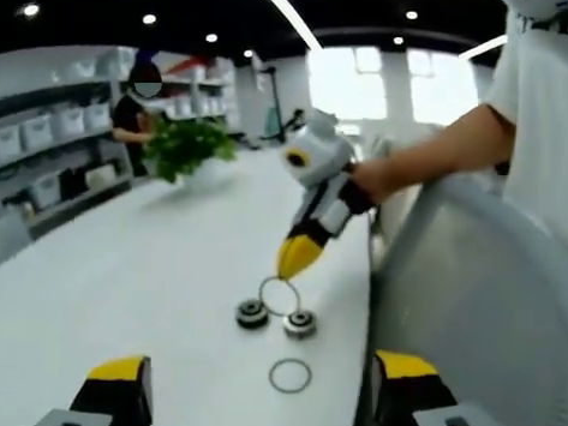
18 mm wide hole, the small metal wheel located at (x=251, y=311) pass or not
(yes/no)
no
